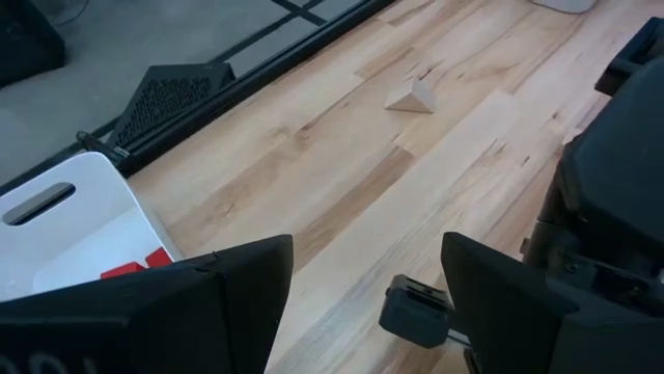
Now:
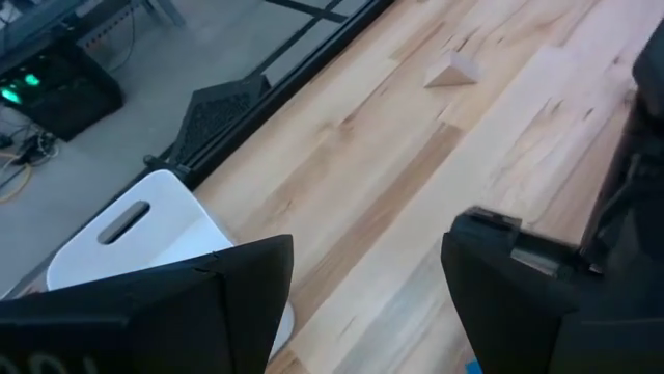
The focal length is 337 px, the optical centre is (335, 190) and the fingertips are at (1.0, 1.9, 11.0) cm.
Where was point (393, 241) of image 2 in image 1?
[333, 258]
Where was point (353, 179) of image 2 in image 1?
[301, 189]
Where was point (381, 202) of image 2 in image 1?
[326, 217]
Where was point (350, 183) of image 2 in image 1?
[298, 193]
